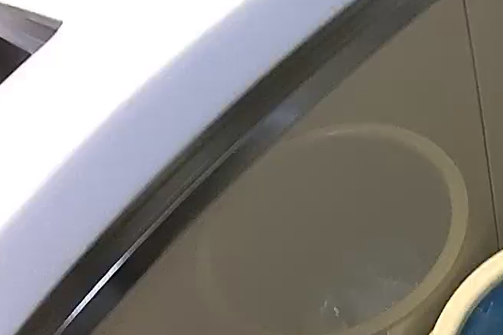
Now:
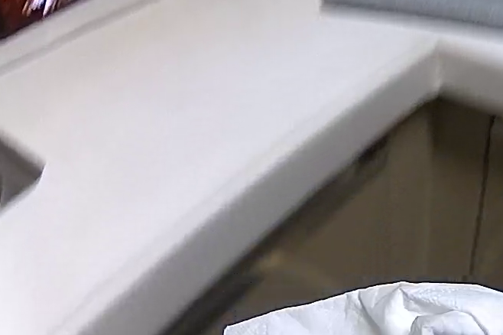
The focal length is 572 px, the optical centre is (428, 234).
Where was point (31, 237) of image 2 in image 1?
[41, 85]
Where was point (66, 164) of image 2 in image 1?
[85, 15]
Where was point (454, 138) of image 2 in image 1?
out of view
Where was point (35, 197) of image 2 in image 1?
[52, 50]
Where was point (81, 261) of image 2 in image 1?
[84, 93]
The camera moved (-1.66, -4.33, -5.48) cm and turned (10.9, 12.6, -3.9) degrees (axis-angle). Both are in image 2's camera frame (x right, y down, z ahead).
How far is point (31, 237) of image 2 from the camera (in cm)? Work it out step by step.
In image 1: (41, 85)
Lens distortion: too large to triangulate
Depth: about 22.4 cm
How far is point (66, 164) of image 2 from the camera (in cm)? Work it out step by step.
In image 1: (85, 15)
Lens distortion: too large to triangulate
Depth: about 26.6 cm
